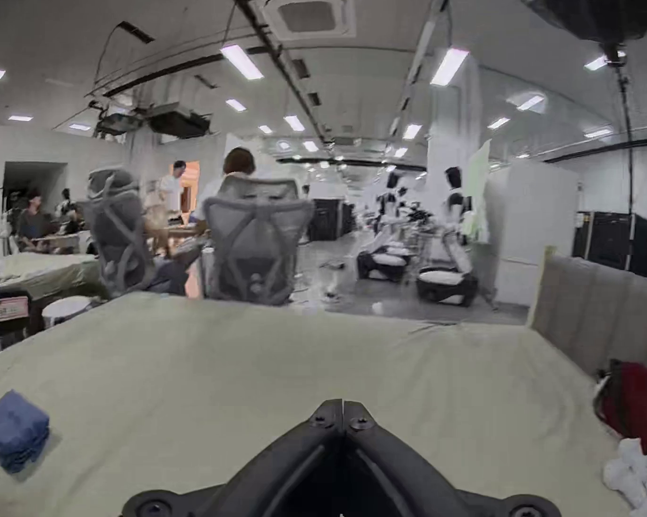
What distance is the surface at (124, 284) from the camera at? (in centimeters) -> 129.6 cm
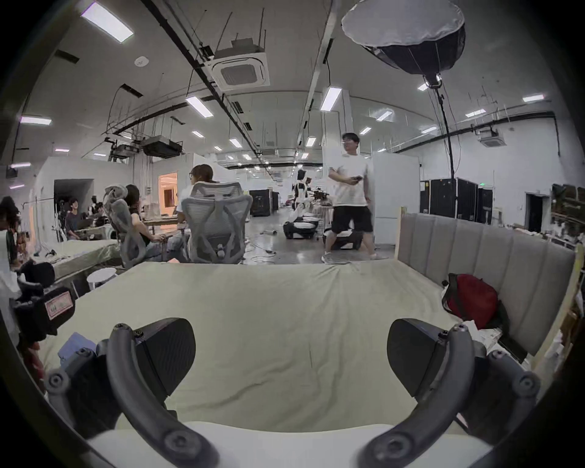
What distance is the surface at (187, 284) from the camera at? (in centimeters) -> 80.1 cm
